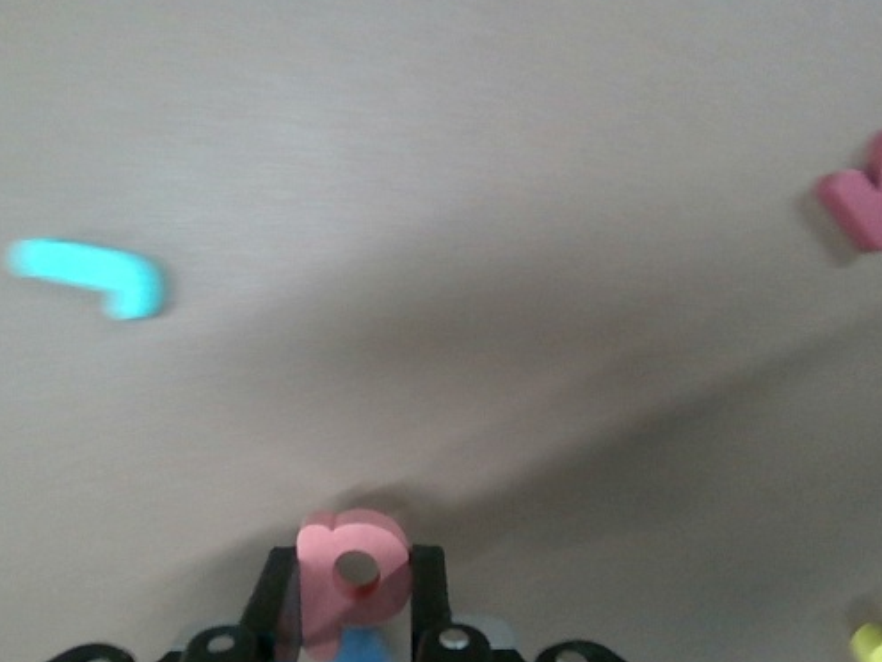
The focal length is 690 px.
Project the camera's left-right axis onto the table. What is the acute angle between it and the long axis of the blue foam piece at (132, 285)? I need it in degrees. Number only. 18
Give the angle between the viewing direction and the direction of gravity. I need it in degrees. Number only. 8
